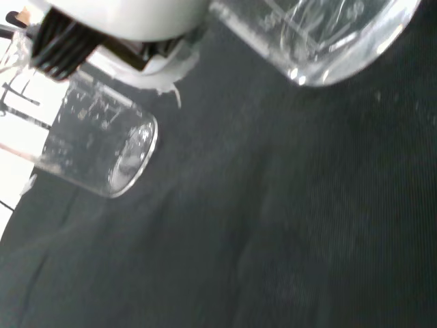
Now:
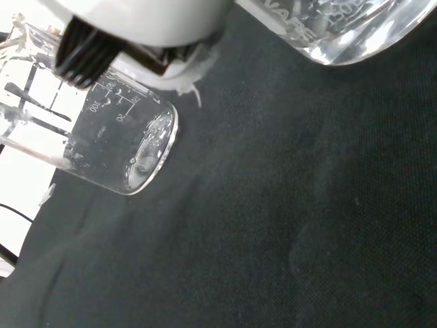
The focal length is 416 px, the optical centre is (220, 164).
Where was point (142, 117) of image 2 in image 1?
[124, 125]
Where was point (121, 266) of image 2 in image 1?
[100, 263]
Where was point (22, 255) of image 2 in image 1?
[2, 243]
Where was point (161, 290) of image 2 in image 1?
[135, 287]
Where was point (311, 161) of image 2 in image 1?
[261, 189]
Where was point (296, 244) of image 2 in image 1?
[244, 258]
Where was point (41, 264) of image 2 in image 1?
[25, 254]
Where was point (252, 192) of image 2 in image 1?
[214, 209]
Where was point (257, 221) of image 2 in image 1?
[216, 235]
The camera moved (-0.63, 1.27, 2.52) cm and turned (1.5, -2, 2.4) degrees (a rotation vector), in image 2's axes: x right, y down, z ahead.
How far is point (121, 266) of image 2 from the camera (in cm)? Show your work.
Same point in image 1: (100, 263)
Lens distortion: small
Corrected for the turn = (100, 263) rotated by (-1.5, 2, -2.4) degrees = (119, 278)
Shift in y = 278 - 266 = 12 px
Pixels from centre = 278 - 164 = 114 px
Depth = (focal length * move down - pixels from centre * move ahead) / shift = (416 * 1.27 - 114 * 2.52) / 12 = (528.32 - 287.28) / 12 = 241.04 / 12 = 20.1 cm
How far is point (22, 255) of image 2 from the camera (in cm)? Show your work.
Same point in image 1: (2, 243)
Lens distortion: small
Corrected for the turn = (2, 243) rotated by (-1.5, 2, -2.4) degrees = (23, 262)
Shift in y = 262 - 255 = 7 px, too small to triangulate
Estimated depth ≈ 45.8 cm
